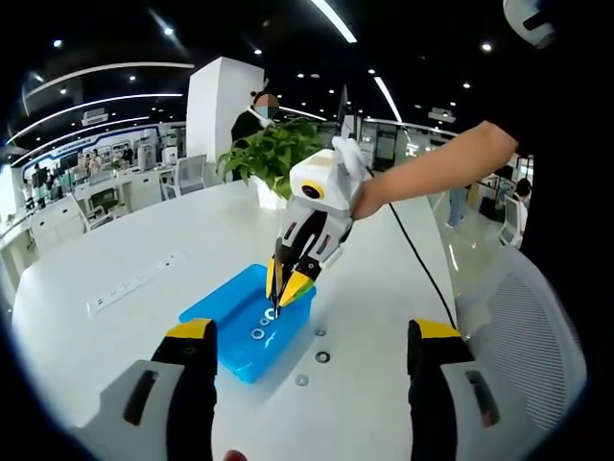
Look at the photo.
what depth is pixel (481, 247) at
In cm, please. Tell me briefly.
Close to 224.2cm.
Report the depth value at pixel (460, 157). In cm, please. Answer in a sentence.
It's about 22.1cm away.
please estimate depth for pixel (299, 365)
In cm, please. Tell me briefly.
Estimated at 21.7cm.
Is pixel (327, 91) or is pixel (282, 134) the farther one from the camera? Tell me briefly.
Pixel (327, 91).
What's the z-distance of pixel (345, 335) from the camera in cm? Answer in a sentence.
It's 26.6cm away.
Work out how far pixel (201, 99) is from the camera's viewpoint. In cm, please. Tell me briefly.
Maybe 254.4cm.
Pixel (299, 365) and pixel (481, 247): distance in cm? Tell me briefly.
roughly 327.7cm
